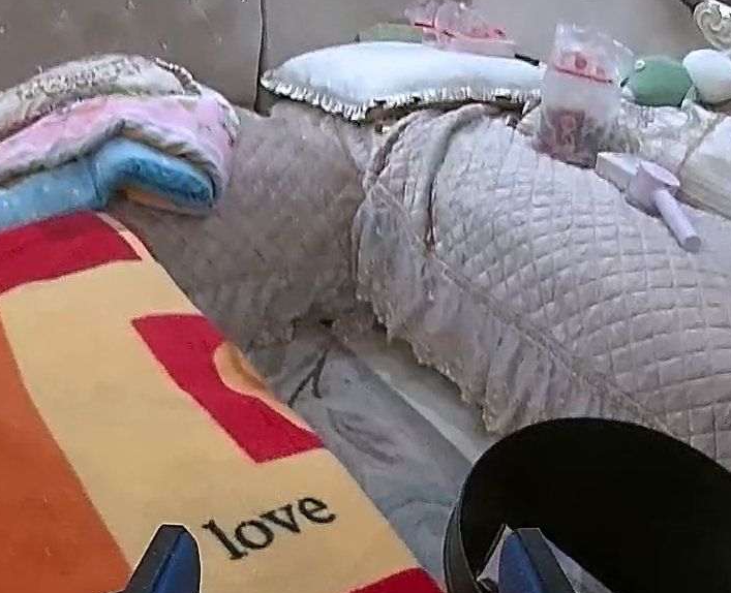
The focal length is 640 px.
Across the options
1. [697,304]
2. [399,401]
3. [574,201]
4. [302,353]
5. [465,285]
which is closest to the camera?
[697,304]

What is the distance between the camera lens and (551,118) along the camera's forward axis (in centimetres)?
120.1

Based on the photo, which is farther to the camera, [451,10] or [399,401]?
[451,10]

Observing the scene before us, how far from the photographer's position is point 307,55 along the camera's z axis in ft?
5.414

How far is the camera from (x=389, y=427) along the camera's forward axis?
1.092 meters

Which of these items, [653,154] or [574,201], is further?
[653,154]

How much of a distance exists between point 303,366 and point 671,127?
86.5 cm

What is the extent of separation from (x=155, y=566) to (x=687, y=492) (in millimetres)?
369

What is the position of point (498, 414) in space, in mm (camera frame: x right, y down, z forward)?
(217, 189, 1006)

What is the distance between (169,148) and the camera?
3.151 feet

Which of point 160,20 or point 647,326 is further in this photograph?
point 160,20

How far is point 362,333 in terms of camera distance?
1318 millimetres

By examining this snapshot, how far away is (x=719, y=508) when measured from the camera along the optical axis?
0.342 metres

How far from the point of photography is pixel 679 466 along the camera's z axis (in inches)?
14.33

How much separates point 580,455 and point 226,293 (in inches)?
34.62

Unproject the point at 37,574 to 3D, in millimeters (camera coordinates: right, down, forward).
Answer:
(-138, 112, 222)

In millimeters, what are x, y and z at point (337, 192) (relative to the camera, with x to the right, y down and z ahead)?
(-53, -201, 1215)

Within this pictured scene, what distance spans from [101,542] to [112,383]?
0.117 metres

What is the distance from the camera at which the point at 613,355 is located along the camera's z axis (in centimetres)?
78.1

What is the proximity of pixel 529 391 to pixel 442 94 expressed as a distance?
0.777 metres

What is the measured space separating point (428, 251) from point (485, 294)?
161 millimetres

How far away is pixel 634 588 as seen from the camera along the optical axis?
405 mm

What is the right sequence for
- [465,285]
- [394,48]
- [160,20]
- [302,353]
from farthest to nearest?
[394,48]
[160,20]
[302,353]
[465,285]
